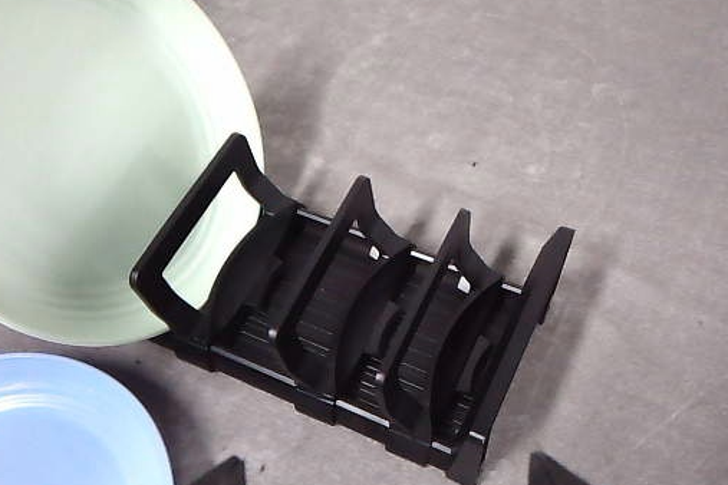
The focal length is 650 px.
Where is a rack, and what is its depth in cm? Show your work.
Location: (437, 343)
Edge pixels: (172, 215), (520, 358)
Span in pixels = √((520 - 172)² + (358 - 215)²) = 376 px
Actual span ≈ 18.6 cm
Depth = focal length × actual span / span in pixels = 650 × 18.6 / 376 = 32.2 cm
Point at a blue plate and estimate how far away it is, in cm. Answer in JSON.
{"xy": [38, 455], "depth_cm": 35.6}
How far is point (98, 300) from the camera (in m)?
0.341
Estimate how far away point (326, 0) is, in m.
0.517
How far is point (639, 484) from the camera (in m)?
0.331
